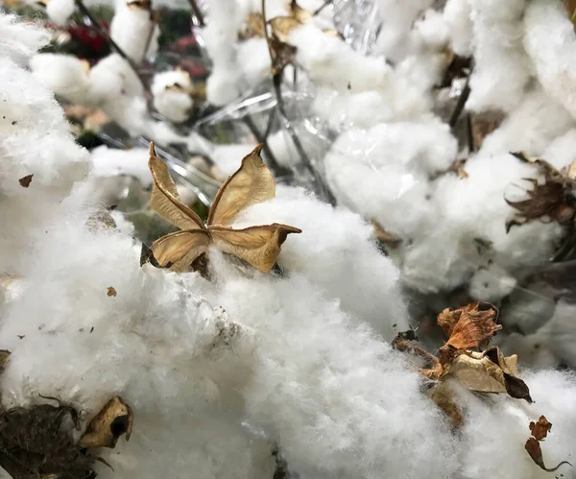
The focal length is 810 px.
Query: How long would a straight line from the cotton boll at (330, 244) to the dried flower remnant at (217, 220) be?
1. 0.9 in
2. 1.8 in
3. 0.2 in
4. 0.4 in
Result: 2. 1.8 in
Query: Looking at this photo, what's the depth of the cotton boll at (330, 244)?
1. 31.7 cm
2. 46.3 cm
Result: 1. 31.7 cm
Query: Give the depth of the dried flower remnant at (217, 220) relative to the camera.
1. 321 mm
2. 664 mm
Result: 1. 321 mm
